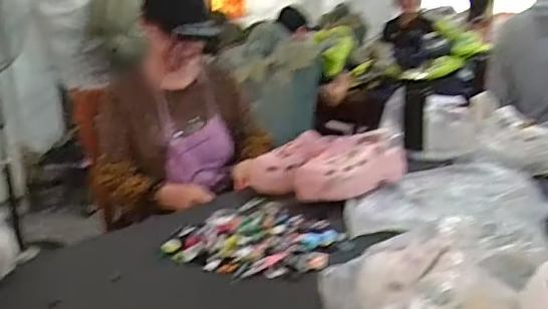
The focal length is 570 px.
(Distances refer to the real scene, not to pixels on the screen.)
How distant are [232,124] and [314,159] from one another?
1.838ft

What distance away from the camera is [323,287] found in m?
0.79

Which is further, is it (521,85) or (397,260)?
(521,85)

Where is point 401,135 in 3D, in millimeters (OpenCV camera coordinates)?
(335, -49, 1485)

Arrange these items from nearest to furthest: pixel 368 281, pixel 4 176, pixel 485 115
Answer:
pixel 368 281 → pixel 485 115 → pixel 4 176

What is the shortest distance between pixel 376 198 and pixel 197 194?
0.46 metres

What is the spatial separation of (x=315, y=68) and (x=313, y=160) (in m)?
1.09

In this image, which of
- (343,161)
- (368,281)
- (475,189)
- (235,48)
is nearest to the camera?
(368,281)

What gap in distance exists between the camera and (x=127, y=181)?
148.1 cm

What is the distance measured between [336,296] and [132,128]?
882 mm

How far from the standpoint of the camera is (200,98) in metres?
1.57

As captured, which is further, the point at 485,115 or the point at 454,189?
the point at 485,115

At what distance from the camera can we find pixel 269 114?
2042mm

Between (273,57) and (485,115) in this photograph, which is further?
(273,57)

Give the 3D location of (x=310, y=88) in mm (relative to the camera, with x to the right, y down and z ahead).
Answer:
(143, -256, 2208)

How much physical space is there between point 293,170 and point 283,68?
0.98 m

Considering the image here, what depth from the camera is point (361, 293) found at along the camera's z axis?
69.2 centimetres

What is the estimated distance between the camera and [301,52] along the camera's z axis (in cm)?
214.1

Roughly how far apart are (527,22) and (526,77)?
193 millimetres

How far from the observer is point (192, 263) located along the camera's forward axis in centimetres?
91.2

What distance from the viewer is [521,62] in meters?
1.96

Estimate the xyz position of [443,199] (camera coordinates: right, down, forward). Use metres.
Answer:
(0.309, 0.082, 1.038)

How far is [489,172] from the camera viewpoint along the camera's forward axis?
1176 millimetres
